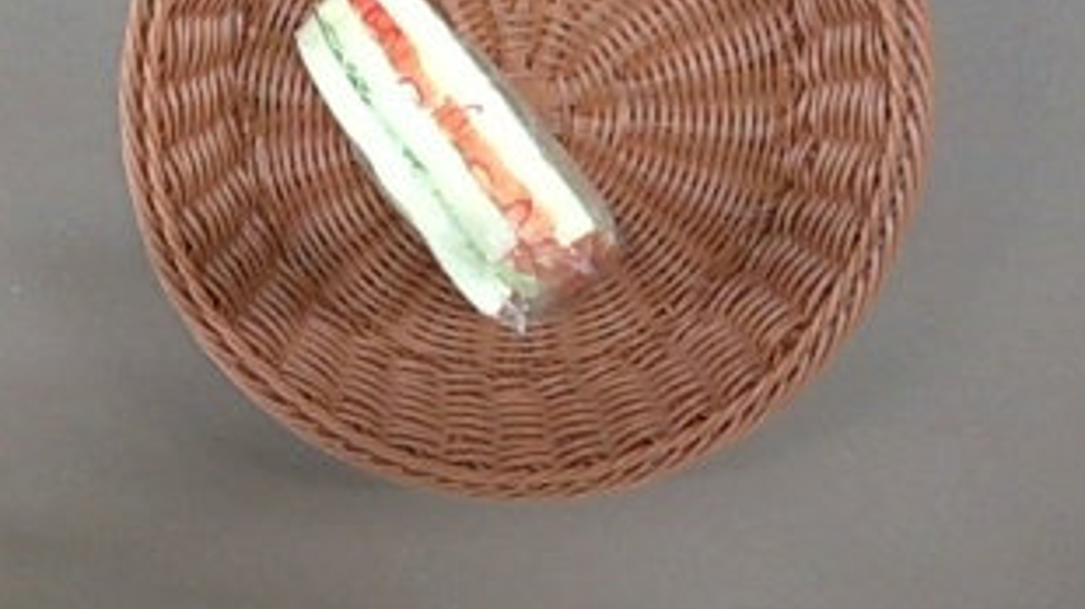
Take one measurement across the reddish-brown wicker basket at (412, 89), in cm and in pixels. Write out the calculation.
Physical size: about 28.8 cm
Endpoints: (124, 89), (929, 89)
Size in the image = 929 - 124 = 805 px
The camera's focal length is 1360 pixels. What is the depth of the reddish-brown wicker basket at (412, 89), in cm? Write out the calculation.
Distance = focal length * physical size / size in the image = 1360 * 28.8 / 805 = 48.7 cm
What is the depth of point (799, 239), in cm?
52.9
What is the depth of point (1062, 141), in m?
0.545
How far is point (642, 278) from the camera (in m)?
0.551
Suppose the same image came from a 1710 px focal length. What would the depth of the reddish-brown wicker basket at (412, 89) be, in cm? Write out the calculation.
Distance = focal length * physical size / size in the image = 1710 * 28.8 / 805 = 61.2 cm
